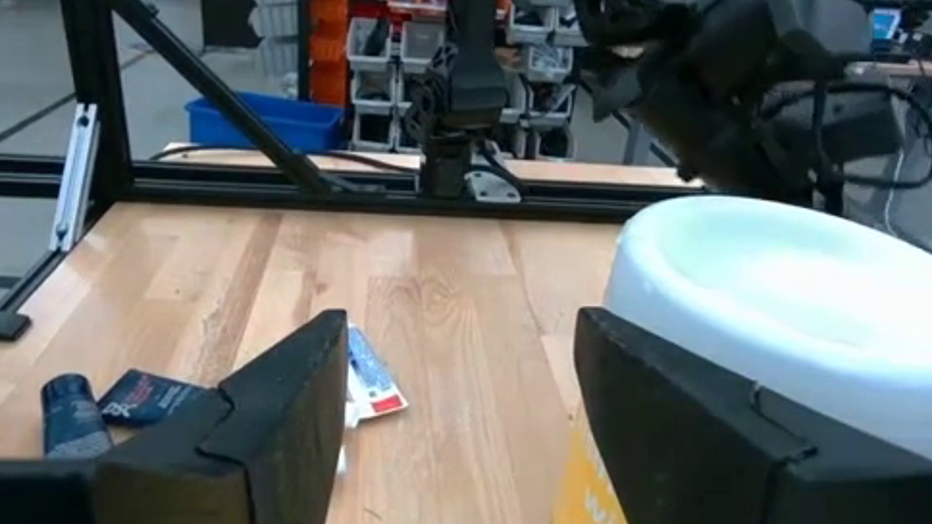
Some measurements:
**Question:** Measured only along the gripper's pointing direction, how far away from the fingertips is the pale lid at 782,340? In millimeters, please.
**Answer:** approx. 45 mm

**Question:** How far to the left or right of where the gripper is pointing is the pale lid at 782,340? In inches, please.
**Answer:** right: 3.5 in

